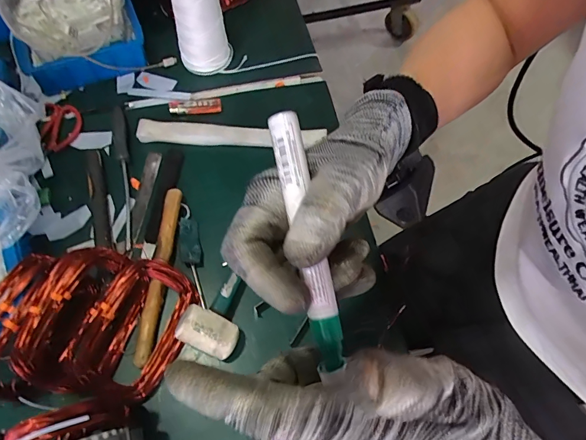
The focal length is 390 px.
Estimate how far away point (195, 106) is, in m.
0.639
